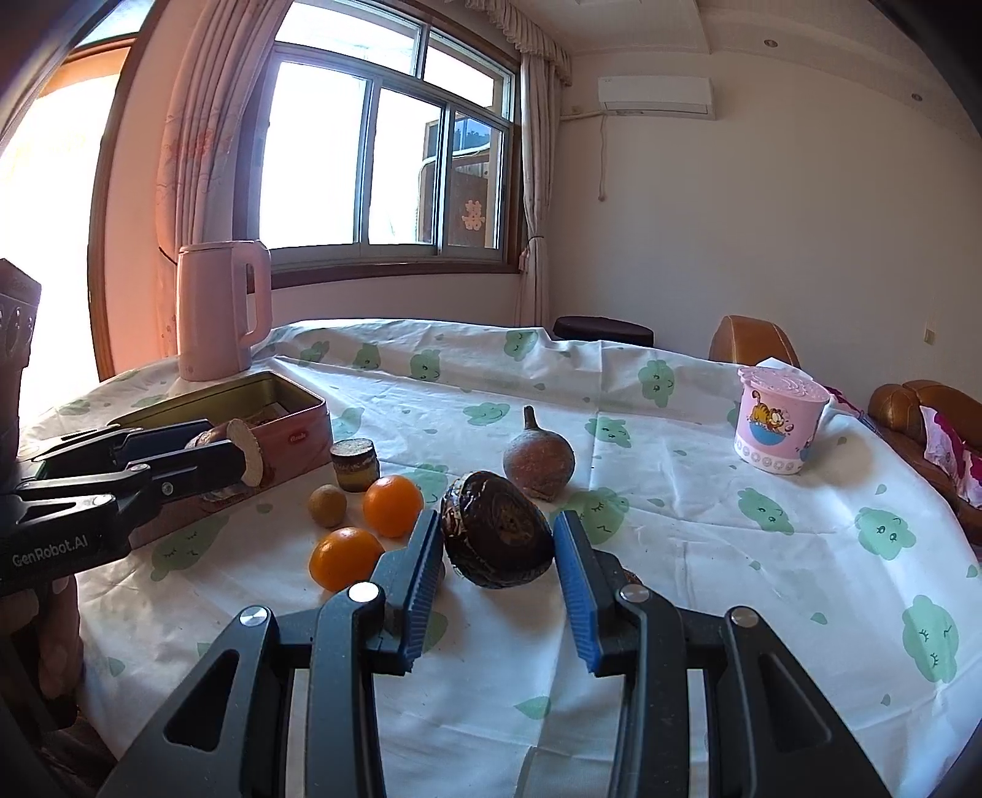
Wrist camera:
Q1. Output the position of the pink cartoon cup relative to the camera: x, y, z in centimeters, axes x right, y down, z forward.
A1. (26.0, -1.5, 26.8)

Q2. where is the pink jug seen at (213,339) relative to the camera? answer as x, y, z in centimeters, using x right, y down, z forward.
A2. (-43.2, -12.9, 44.9)

